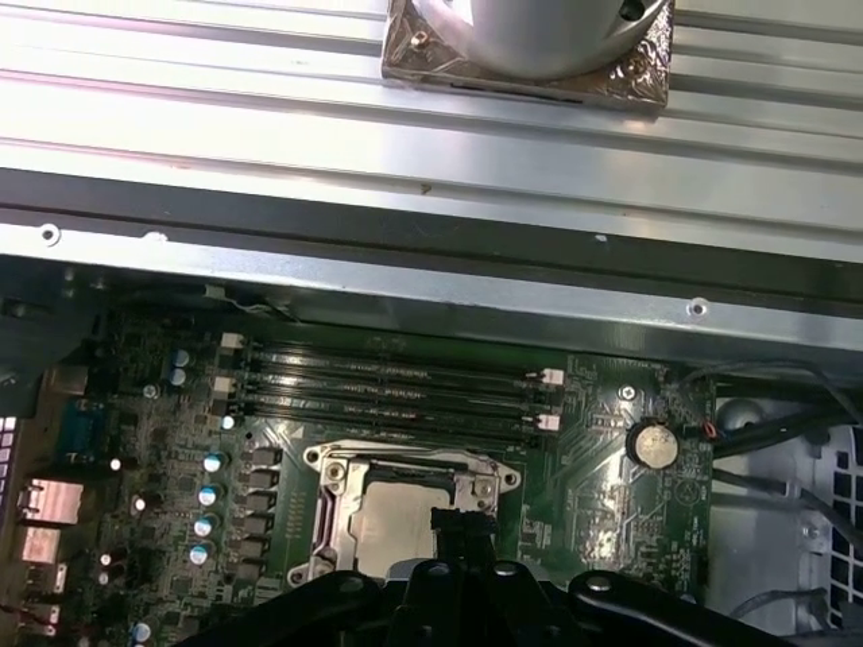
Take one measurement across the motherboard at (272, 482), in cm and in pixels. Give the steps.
True size ≈ 31.1 cm
Opposite edges: (33, 476), (710, 495)
Apparent size = √((710 − 33)² + (495 − 476)²) = 677 px
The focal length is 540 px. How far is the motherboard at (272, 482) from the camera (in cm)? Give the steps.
Distance from the camera = focal length × true size / apparent size = 540 × 31.1 / 677 = 24.8 cm
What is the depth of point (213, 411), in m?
0.241
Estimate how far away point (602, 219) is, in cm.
30.0
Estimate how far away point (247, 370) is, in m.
0.252
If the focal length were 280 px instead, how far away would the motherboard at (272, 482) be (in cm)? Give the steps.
Distance from the camera = focal length × true size / apparent size = 280 × 31.1 / 677 = 12.9 cm
